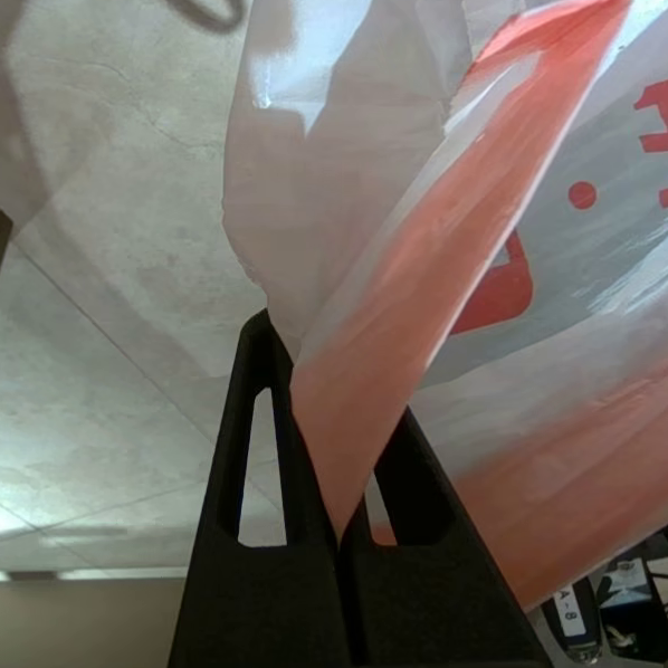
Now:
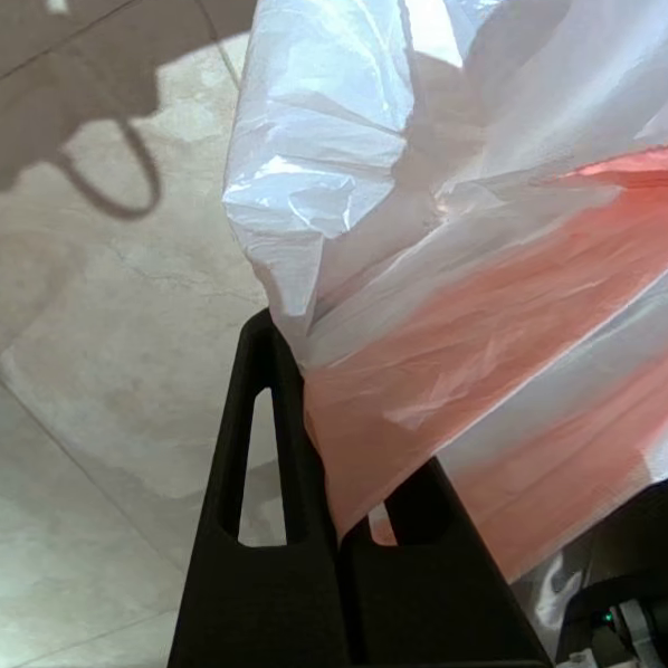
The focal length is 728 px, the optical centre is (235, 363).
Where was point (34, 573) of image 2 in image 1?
[72, 441]
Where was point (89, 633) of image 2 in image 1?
[129, 497]
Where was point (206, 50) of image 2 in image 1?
out of view
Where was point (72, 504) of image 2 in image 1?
[107, 378]
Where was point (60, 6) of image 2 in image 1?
out of view
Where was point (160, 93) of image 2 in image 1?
out of view
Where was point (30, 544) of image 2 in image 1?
[67, 415]
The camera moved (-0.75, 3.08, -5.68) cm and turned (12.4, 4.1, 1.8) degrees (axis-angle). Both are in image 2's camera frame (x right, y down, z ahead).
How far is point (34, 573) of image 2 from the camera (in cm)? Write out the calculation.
Match in image 1: (72, 441)
Lens distortion: small
Without the rotation = (72, 441) rotated by (-12.4, -4.1, -1.8) degrees = (12, 617)
Disparity in y = 617 − 573 = 44 px
Pixels from centre = 617 − 363 = 254 px
Depth = (focal length × move down − pixels from centre × move ahead) ÷ disparity = (728 × 3.08 − 254 × (-5.68)) ÷ 44 = (2242.24 − (-1442.72)) ÷ 44 = 3684.96 ÷ 44 = 83.7 cm
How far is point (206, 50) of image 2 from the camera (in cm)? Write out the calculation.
Match in image 1: out of view, so can't triangulate
Depth ≈ 50.9 cm
